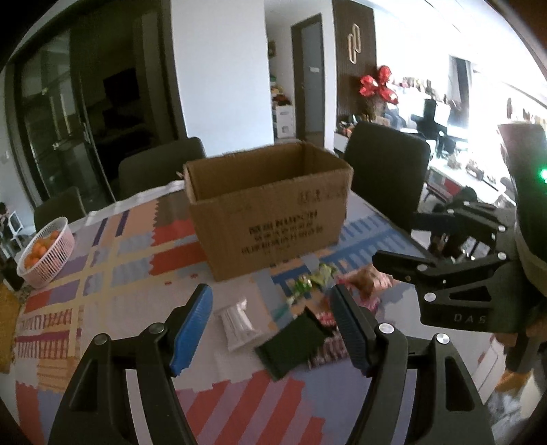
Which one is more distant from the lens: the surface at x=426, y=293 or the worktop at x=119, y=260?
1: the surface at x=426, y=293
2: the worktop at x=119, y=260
2
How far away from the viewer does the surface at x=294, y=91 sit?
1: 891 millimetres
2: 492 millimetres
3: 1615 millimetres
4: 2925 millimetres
4
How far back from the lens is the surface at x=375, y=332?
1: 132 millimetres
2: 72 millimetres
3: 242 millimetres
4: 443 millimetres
2
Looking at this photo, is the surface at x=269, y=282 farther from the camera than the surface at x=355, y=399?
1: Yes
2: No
1
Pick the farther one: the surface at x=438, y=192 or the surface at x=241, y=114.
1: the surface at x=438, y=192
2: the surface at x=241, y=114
1
